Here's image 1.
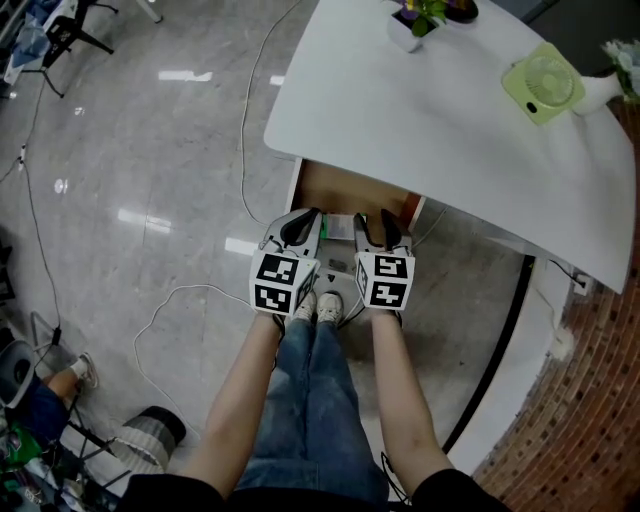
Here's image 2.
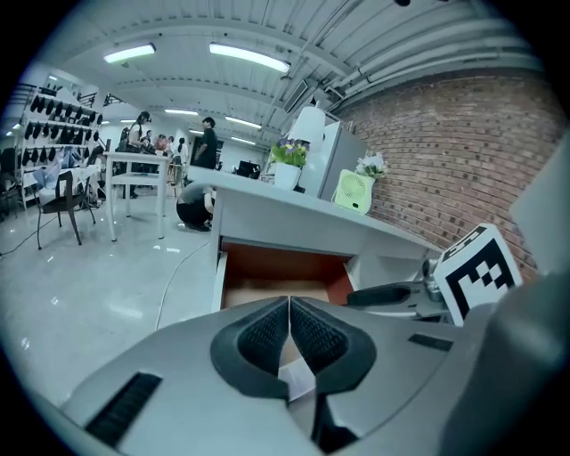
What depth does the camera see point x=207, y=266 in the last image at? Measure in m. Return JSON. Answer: {"answer_m": 1.00}
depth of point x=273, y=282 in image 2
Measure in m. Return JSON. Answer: {"answer_m": 0.33}
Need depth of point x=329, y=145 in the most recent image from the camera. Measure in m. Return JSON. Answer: {"answer_m": 1.14}
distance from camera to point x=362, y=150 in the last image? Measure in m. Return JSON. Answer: {"answer_m": 1.21}
